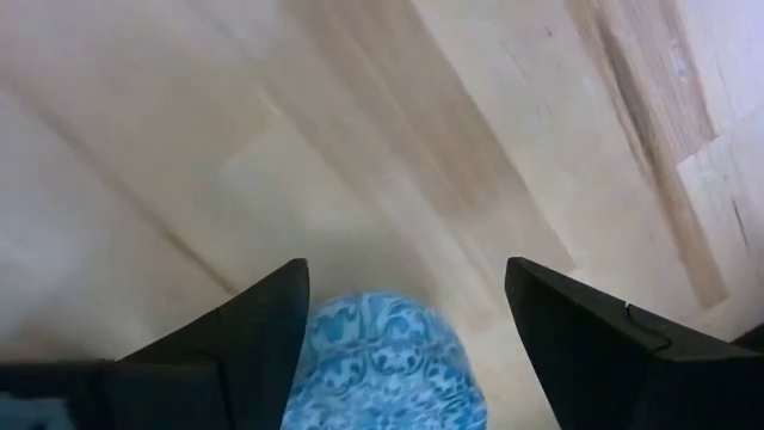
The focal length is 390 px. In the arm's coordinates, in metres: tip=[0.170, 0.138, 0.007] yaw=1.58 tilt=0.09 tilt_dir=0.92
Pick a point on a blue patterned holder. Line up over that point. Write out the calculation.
Blue patterned holder: pixel (384, 366)
Spot straight below the gripper: (409, 251)
Error right in the image ≈ -0.010 m
Error up in the image ≈ -0.012 m
Image right, in the arm's axes = (cos(yaw), sin(yaw)) = (cos(1.58), sin(1.58)) = (-0.009, 1.000)
Image up, in the arm's axes = (-sin(yaw), cos(yaw)) = (-1.000, -0.009)
Move = error right × image right + error up × image up = -0.010 × (-0.009, 1.000) + (-0.012) × (-1.000, -0.009) = (0.012, -0.010) m
Target = tip + move = (0.170, 0.138) + (0.012, -0.010) = (0.182, 0.128) m
Length of the move = √(0.012² + (-0.010)²) = 0.016 m
Already lined up (within 0.02 m)? 0.016 < 0.02, so yes
